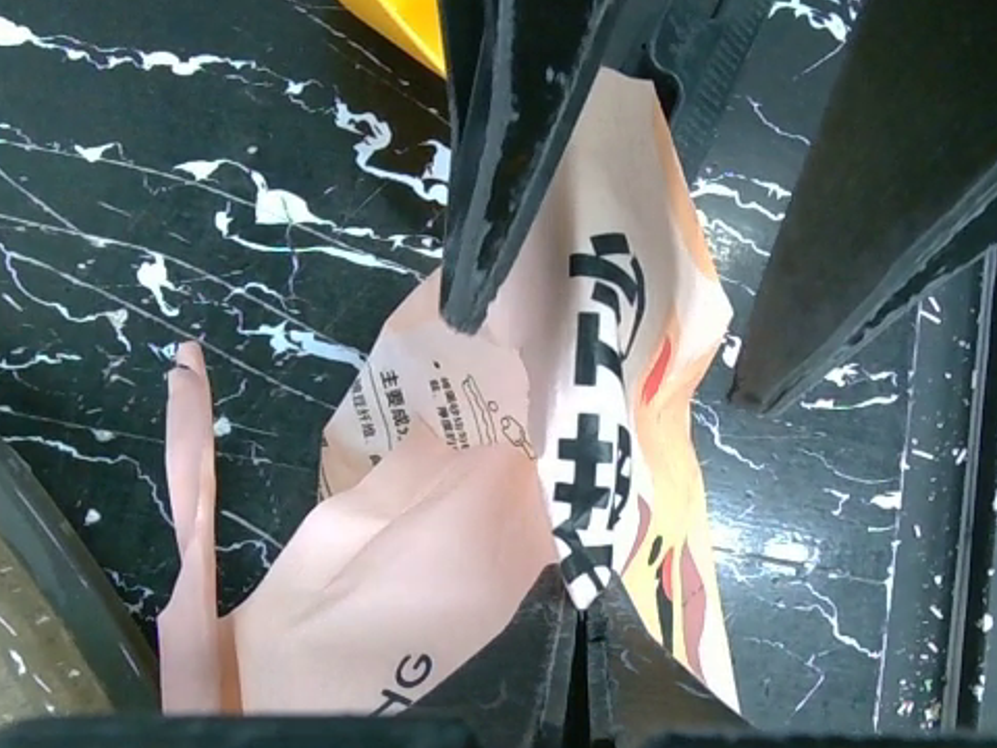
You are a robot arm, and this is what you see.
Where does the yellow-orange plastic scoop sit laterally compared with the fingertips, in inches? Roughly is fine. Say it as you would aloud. left two inches
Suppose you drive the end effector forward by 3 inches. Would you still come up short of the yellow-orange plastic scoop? yes
